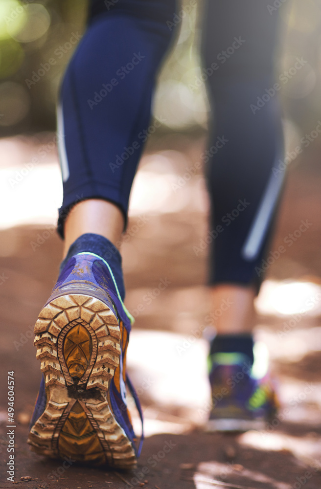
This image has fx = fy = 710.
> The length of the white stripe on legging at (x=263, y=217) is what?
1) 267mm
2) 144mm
2
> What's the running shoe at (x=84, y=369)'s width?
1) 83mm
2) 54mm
1
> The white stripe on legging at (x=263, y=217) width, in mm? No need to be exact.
20mm.
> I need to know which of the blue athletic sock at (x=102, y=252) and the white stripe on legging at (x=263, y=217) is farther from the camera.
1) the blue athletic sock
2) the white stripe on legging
2
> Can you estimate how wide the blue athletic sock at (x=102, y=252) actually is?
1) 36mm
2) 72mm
2
